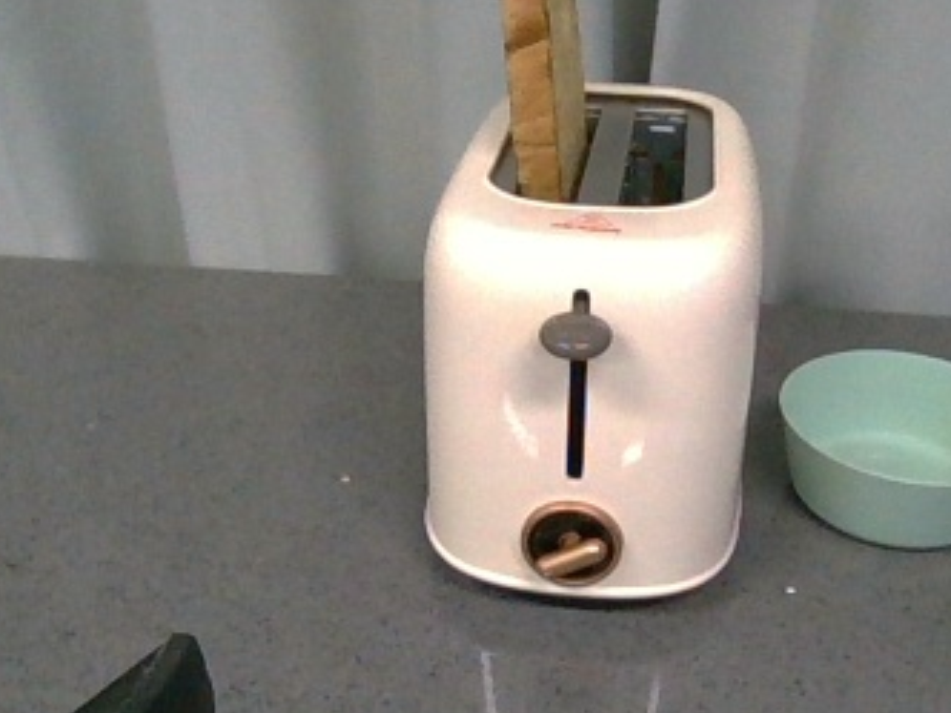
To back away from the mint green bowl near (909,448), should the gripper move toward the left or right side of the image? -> left
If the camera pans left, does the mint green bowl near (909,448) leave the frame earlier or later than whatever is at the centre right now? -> earlier
